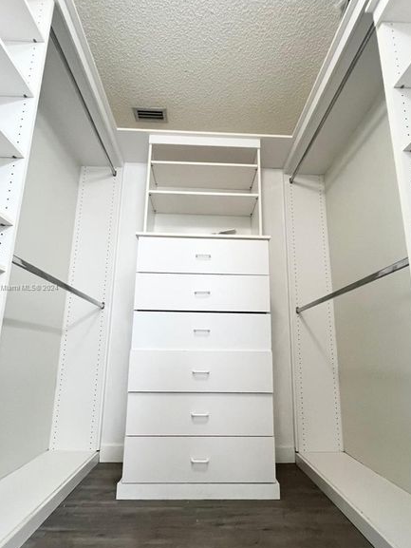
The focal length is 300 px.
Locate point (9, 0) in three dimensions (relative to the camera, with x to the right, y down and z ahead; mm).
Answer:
(-576, -799, 923)

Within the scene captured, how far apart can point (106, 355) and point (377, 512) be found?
147cm

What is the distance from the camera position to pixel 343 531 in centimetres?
96

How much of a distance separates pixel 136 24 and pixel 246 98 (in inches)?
25.8

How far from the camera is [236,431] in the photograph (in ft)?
4.09

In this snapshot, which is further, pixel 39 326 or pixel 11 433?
pixel 39 326

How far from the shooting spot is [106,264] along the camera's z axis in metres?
1.93

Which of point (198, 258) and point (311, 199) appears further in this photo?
point (311, 199)

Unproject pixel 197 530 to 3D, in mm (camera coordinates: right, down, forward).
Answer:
(-25, 876, 973)

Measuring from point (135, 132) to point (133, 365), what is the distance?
1.35 m

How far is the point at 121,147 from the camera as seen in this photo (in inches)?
77.5

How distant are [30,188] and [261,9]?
1.32m

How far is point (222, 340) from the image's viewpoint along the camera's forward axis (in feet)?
4.44

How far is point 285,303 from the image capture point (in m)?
1.91

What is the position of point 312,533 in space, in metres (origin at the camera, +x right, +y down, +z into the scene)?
(0.36, 0.88, 0.96)

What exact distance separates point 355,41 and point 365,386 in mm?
1531

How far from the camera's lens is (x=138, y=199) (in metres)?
2.08

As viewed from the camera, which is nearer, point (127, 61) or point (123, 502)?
point (123, 502)

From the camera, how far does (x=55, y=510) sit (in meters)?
1.08

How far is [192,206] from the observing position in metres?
1.93

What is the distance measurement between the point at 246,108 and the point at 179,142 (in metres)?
0.45

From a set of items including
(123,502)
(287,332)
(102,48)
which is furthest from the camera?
(287,332)

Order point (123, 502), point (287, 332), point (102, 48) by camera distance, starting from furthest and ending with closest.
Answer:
point (287, 332) → point (102, 48) → point (123, 502)
